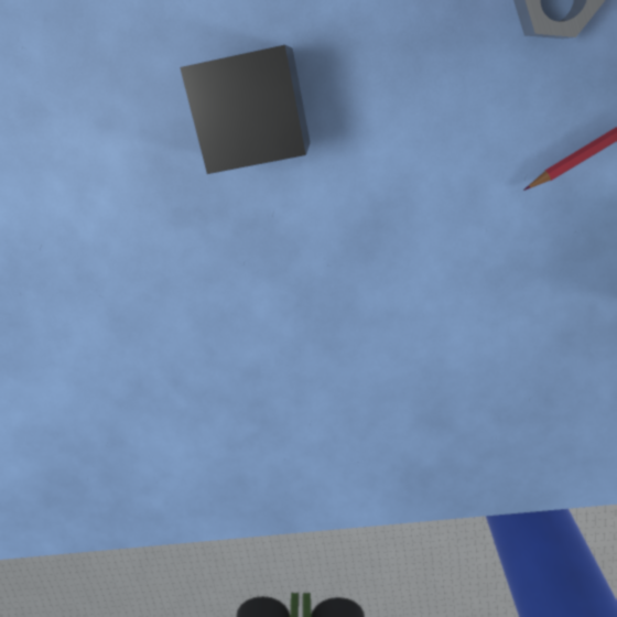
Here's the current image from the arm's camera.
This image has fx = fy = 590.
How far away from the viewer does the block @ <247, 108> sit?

approx. 309 mm

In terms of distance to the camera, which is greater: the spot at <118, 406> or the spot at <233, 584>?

the spot at <233, 584>

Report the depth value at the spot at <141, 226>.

approx. 393 mm

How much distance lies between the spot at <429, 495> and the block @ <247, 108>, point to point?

approx. 325 mm

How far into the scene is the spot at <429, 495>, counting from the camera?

approx. 466 mm

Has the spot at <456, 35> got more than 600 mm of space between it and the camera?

no

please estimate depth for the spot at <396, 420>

approx. 442 mm

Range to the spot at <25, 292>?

approx. 415 mm

